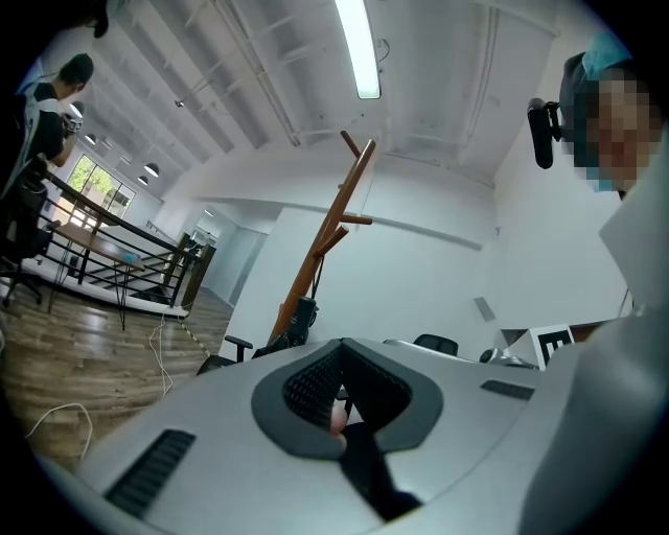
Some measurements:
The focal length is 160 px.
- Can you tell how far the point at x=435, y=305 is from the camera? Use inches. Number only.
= 47.7
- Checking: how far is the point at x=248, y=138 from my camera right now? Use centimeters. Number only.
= 242.2
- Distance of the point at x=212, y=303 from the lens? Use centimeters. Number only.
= 328.1
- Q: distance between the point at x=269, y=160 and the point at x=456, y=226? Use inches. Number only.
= 119.6
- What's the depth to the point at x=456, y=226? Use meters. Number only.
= 1.327
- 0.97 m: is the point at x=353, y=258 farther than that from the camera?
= yep
